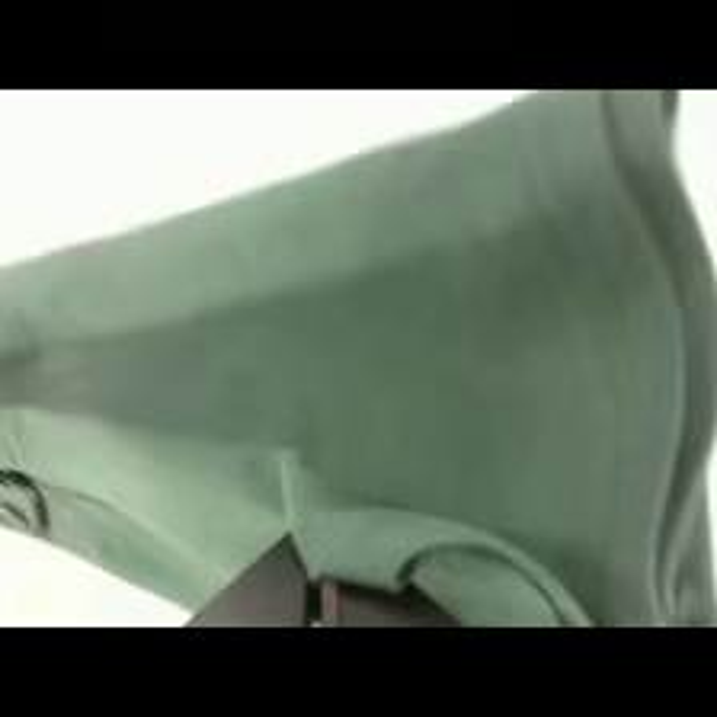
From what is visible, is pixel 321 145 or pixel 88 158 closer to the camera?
pixel 321 145

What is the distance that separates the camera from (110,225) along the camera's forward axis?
1.160 feet

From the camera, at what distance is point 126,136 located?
1.054 feet

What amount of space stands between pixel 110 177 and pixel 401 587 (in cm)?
26.6

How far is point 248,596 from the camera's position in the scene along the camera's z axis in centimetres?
14.1

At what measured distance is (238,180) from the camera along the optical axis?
27.4 cm

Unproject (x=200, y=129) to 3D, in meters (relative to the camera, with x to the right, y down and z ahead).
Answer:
(-0.043, -0.103, 0.282)

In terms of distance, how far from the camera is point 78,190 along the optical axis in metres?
0.366

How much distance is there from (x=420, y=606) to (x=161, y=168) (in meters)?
0.235

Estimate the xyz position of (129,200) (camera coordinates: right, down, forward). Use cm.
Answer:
(-8.3, -9.1, 33.5)

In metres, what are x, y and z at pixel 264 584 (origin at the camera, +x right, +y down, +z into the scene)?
(-0.010, 0.037, 0.148)

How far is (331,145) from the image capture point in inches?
9.30

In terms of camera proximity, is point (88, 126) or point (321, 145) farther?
point (88, 126)

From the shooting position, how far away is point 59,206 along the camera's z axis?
15.25 inches

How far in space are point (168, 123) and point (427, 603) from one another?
0.758 ft

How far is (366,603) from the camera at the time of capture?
0.140 m

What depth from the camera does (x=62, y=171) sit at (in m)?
0.372

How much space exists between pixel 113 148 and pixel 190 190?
60mm

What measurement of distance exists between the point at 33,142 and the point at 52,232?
0.152 feet
